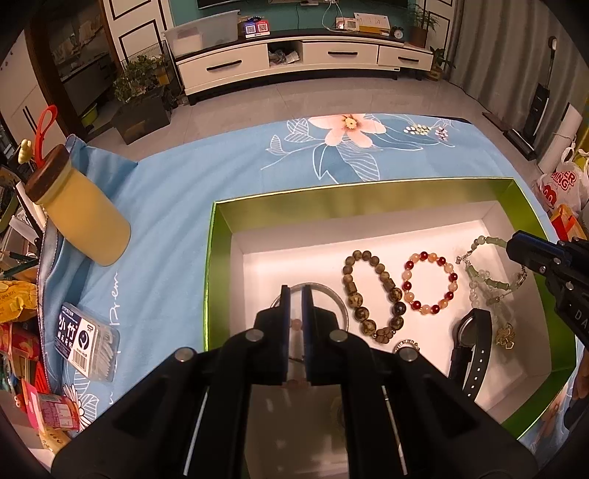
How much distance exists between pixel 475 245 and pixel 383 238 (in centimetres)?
11.2

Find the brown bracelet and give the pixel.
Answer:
[372, 290]

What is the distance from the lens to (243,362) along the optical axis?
64mm

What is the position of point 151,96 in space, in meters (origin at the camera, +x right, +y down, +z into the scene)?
(-0.923, -0.885, 1.047)

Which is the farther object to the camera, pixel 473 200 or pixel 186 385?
pixel 473 200

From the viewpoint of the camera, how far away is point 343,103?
1.210 m

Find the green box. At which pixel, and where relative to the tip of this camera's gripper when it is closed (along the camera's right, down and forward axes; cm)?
[331,200], offset (2.4, -5.6, 1.5)

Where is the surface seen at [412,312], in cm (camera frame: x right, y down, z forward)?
(9.6, 6.4, 15.8)

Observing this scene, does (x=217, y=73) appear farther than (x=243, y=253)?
Yes

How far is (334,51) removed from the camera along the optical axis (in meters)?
1.189

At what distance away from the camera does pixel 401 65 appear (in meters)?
1.326

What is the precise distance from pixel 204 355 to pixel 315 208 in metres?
0.111

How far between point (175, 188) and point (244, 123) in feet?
3.419

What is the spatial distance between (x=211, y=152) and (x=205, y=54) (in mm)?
1333

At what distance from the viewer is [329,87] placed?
1332 millimetres

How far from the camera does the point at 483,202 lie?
0.168 m

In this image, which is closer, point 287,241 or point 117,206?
point 287,241

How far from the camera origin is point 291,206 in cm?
14.5

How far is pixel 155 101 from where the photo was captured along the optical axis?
3.435 feet
